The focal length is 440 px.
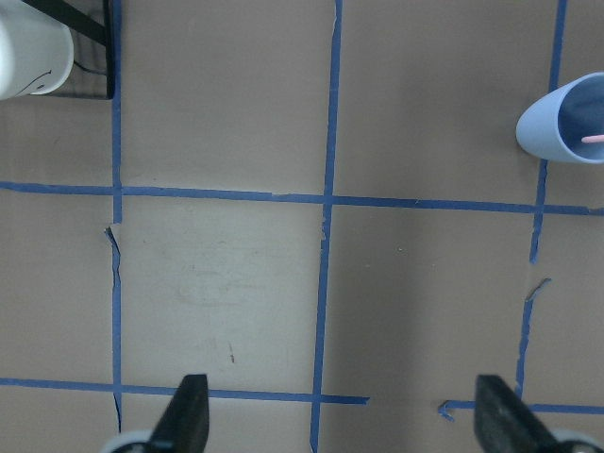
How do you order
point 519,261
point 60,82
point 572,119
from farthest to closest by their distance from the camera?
point 519,261 > point 572,119 > point 60,82

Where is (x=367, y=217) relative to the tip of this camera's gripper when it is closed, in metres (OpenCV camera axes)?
(0.059, -0.070, 0.338)

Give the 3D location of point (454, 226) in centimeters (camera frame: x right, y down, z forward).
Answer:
(17.1, -0.2, 49.9)

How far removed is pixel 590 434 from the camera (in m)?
0.527

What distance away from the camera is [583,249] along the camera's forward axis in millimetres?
501

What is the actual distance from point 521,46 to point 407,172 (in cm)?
18.2

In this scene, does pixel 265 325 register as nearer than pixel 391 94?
No

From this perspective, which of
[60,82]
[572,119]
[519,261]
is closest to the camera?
[60,82]

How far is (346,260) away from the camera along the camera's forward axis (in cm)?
50.4

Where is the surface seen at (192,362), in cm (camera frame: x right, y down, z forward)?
(-13.2, 16.0, 51.9)

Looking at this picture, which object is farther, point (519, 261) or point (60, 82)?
point (519, 261)

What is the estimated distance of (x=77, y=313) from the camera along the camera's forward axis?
0.513 meters

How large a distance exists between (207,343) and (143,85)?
0.302m

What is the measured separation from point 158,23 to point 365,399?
0.488 m

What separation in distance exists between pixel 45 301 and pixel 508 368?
550 millimetres

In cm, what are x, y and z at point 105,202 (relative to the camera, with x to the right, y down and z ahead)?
(-22.6, -2.9, 49.7)

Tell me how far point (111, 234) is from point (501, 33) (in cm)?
48.7

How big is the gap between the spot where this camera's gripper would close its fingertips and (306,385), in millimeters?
385

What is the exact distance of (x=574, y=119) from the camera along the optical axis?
46.3 cm

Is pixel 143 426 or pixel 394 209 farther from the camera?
pixel 143 426

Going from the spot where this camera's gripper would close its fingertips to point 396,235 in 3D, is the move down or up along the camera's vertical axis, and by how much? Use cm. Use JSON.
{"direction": "up", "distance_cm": 4.9}

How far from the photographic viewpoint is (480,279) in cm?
50.6

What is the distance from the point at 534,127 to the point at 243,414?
1.481ft

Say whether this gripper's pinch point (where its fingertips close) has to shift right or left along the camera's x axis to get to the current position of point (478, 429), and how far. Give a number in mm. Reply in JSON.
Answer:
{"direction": "right", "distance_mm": 45}

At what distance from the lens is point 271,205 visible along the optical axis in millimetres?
497

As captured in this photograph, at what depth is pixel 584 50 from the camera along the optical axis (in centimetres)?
47.6

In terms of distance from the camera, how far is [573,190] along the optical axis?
49.4 cm
